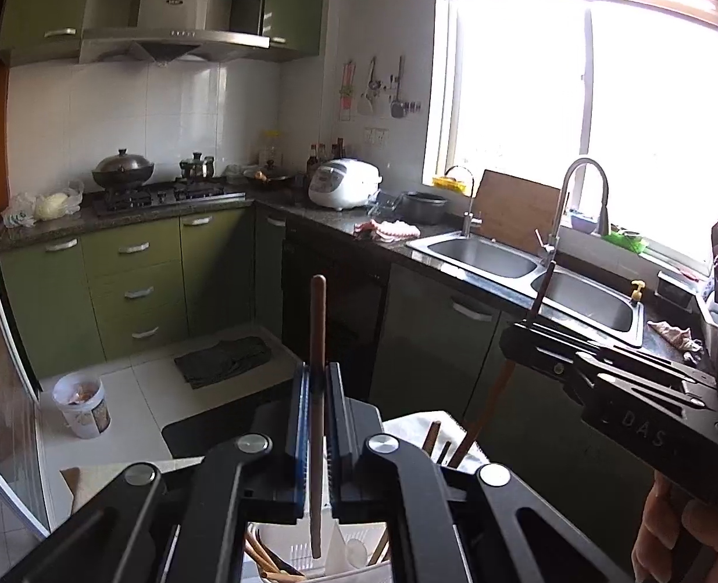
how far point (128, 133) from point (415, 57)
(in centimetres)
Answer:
157.5 centimetres
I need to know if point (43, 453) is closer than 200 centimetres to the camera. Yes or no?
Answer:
yes
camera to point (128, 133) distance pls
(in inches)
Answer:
60.2 inches
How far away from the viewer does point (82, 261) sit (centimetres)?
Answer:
117.9 centimetres
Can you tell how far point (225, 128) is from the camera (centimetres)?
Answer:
193.8 centimetres
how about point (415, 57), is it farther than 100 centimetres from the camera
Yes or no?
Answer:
yes
